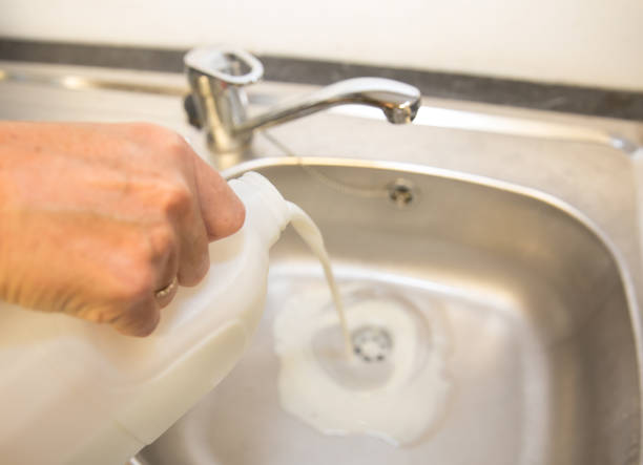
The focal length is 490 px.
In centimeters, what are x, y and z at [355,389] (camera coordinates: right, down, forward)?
(4, 19, 60)

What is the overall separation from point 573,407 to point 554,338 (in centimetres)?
9

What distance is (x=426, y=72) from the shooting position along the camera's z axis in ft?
2.15

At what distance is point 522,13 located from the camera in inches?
22.3

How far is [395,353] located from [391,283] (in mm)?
104

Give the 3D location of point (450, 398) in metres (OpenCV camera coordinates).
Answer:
(0.16, 0.20, 0.59)

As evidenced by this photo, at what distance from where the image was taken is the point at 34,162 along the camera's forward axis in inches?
9.9

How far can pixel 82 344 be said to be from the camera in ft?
1.01

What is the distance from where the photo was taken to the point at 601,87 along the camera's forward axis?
24.3 inches

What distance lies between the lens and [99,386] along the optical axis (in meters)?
0.31

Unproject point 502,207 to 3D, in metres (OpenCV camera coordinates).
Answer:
(0.22, -0.03, 0.60)

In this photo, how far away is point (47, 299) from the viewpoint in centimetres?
25

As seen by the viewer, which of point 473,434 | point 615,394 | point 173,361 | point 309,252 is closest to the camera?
point 173,361

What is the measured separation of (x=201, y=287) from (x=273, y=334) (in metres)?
0.32

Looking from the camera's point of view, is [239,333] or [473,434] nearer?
[239,333]

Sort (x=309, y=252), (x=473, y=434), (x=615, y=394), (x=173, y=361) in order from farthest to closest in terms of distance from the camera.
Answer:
(x=309, y=252)
(x=473, y=434)
(x=615, y=394)
(x=173, y=361)

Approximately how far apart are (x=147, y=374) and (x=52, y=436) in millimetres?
66

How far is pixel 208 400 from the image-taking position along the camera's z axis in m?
0.59

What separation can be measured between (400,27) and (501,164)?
215 mm

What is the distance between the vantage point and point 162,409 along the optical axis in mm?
357

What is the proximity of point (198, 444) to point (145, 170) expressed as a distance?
1.31ft

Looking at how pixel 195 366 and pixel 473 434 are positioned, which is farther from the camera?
pixel 473 434

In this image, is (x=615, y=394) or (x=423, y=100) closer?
(x=615, y=394)
